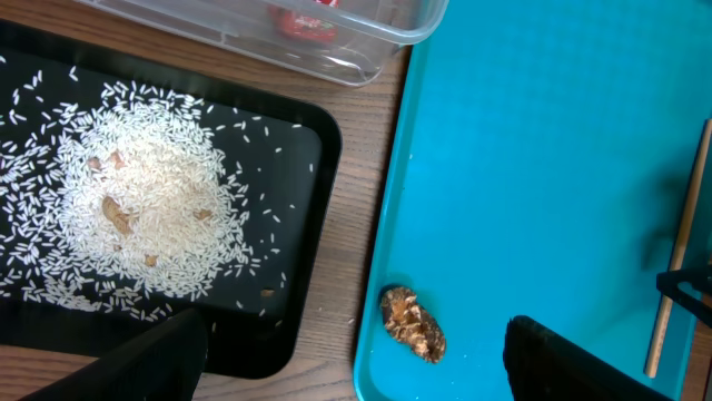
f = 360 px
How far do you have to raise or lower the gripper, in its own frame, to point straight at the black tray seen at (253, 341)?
0.142 m down
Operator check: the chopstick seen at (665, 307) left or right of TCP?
Right
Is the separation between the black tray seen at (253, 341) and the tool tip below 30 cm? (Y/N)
Y
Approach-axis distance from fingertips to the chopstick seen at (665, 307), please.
0.183 m
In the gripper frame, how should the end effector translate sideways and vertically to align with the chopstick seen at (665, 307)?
0.285 m right, then 0.161 m down
